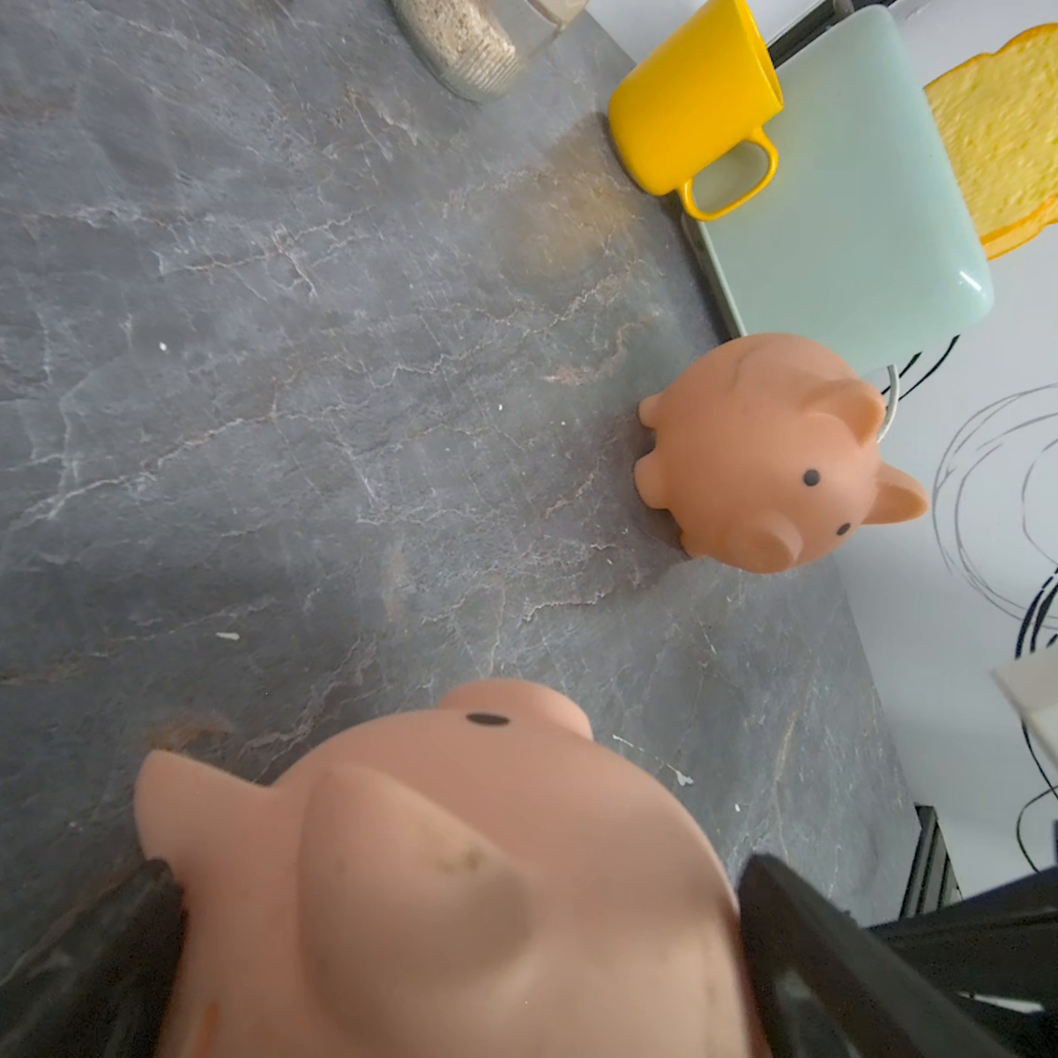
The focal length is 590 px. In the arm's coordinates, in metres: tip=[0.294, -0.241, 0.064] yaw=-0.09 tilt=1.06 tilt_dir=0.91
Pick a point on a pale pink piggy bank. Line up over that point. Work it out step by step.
Pale pink piggy bank: pixel (769, 472)
Where the gripper would land: (263, 838)
Offset right in the picture ≈ 0.195 m
Offset up in the picture ≈ 0.131 m
Picture right, in the arm's axes = (cos(yaw), sin(yaw)) = (cos(-0.09), sin(-0.09)) = (0.996, -0.090)
Picture up, in the arm's axes = (-sin(yaw), cos(yaw)) = (0.090, 0.996)
Move = offset right * picture right + offset up * picture up = 0.195 * (0.996, -0.090) + 0.131 * (0.090, 0.996) = (0.206, 0.113) m
Goal = tip + move = (0.294, -0.241) + (0.206, 0.113) = (0.500, -0.128) m
Length of the move = sqrt(0.206^2 + 0.113^2) = 0.235 m
Lined up before the move (within 0.02 m)? 0.235 >= 0.02, so no
